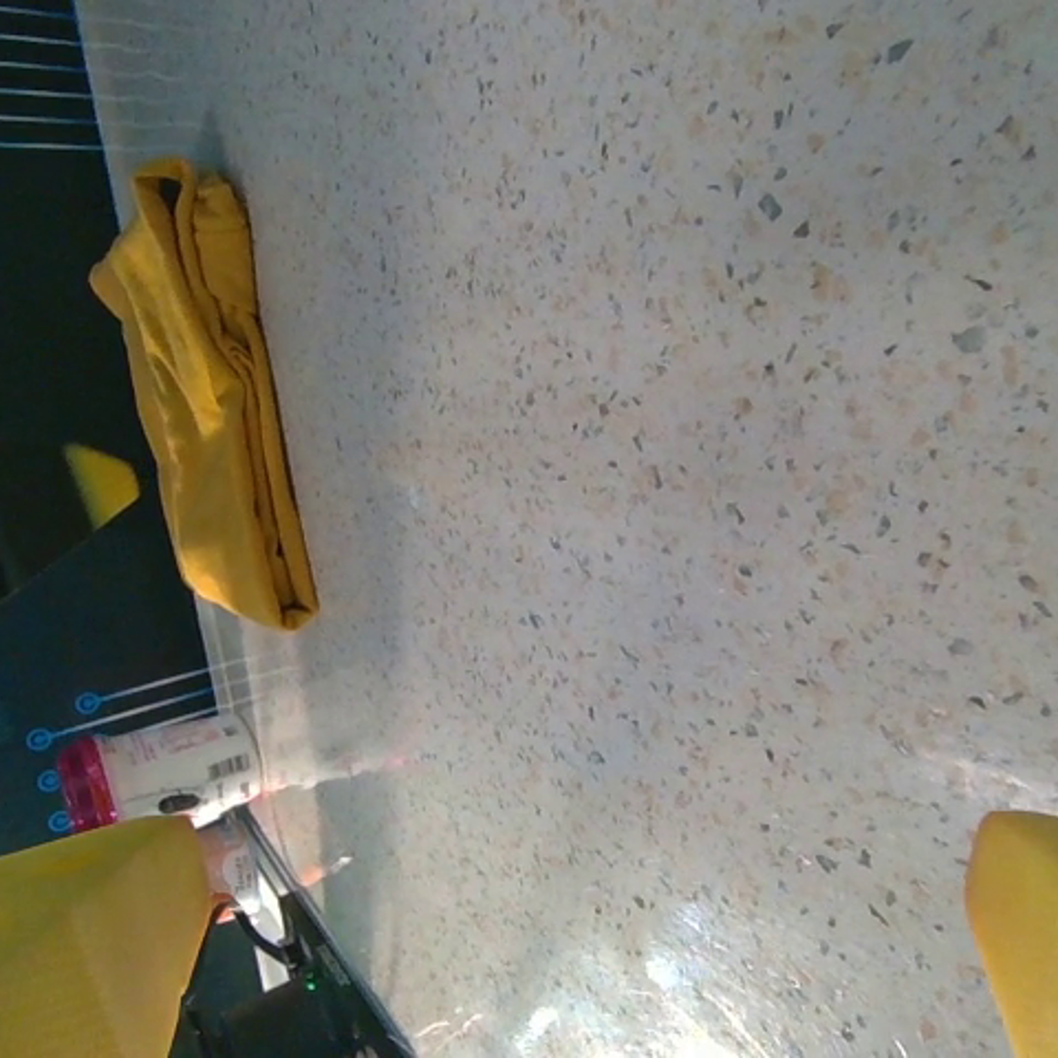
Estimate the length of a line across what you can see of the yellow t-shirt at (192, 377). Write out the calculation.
Real size ≈ 20.3 cm
Edge pixels: (153, 162), (235, 613)
Apparent size = sqrt((235 - 153)^2 + (613 - 162)^2) = 458 px
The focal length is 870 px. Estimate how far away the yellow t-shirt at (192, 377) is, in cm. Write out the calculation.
Distance = focal length * real size / apparent size = 870 * 20.3 / 458 = 38.6 cm
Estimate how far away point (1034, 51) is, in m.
0.099
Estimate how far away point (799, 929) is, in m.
0.165
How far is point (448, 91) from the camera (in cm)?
20.7
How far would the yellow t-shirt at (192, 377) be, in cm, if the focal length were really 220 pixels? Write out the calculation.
Distance = focal length * real size / apparent size = 220 * 20.3 / 458 = 9.8 cm
